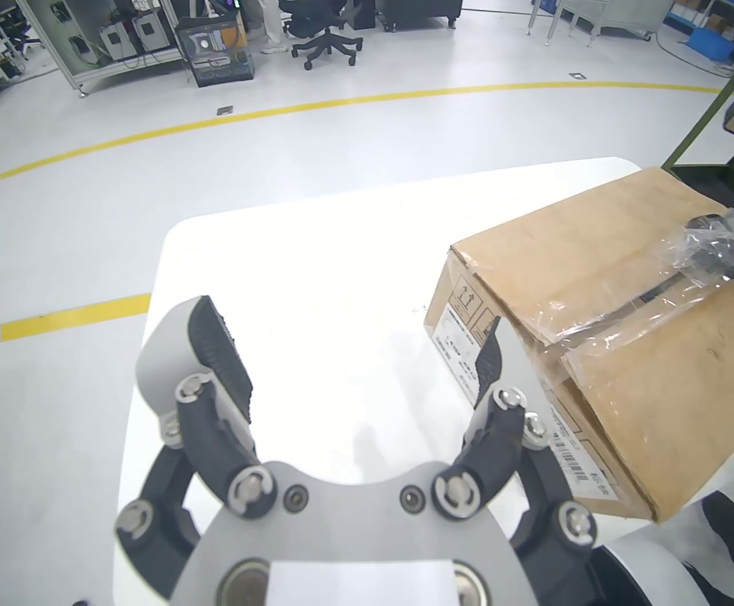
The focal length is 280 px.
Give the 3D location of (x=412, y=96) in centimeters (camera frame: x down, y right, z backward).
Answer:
(-154.0, 40.7, -194.7)

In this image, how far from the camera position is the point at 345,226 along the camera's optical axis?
49.4 cm

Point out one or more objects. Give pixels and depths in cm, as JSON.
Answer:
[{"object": "table", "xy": [321, 257], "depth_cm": 45.9}, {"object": "box", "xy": [602, 276], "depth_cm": 22.9}]

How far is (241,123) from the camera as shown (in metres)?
1.85

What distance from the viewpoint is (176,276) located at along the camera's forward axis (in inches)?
17.58

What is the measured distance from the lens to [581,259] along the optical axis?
24.0 centimetres

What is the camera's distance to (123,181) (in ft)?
5.21

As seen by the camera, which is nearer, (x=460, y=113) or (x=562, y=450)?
(x=562, y=450)

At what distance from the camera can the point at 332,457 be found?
0.31 meters

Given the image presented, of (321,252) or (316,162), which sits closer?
(321,252)

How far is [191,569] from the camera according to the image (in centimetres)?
4.9

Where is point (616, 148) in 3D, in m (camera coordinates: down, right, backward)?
(-1.030, 1.690, -1.643)

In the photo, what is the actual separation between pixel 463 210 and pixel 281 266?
345 millimetres

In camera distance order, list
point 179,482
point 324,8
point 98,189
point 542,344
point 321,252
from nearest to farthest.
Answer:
point 179,482
point 542,344
point 321,252
point 98,189
point 324,8

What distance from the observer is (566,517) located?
0.206 feet

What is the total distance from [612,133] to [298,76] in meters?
2.39

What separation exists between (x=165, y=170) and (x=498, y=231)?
204.1 cm

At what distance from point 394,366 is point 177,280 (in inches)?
14.79
